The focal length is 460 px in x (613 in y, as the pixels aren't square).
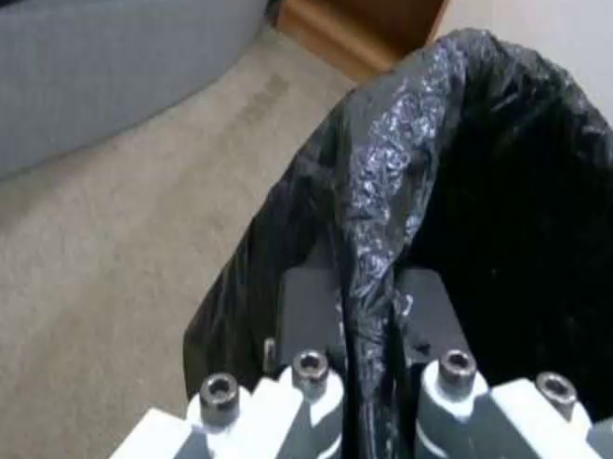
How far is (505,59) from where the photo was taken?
183 millimetres

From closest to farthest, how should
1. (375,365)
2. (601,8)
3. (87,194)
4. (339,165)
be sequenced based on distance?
(375,365)
(339,165)
(87,194)
(601,8)

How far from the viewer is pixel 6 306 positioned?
0.501m

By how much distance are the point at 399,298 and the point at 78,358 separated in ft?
1.593

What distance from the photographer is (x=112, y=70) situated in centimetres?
69.0

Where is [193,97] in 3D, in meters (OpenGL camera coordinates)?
(-0.219, 0.194, -0.911)

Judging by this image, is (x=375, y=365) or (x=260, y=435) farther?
(x=375, y=365)

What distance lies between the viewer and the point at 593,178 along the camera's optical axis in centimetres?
21.1

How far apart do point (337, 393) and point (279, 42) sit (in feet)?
3.961

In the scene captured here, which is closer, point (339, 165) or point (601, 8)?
point (339, 165)

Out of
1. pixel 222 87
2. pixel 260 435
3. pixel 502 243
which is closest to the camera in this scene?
pixel 260 435

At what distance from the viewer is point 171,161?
77.1 centimetres

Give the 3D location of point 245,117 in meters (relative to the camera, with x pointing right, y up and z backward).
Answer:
(-0.122, 0.169, -0.940)

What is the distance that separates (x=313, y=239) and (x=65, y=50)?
23.61 inches

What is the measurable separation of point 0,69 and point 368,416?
0.600 meters

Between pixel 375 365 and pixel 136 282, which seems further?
pixel 136 282

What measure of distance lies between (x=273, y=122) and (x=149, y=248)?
0.410m

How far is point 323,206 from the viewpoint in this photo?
13.0 centimetres

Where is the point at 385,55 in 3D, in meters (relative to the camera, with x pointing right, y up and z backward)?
(0.223, 0.362, -1.285)

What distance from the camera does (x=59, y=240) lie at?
58.7 centimetres

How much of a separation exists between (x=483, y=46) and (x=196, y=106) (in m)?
0.782

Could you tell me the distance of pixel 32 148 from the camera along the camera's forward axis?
62.4cm

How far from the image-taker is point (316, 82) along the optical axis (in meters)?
1.174
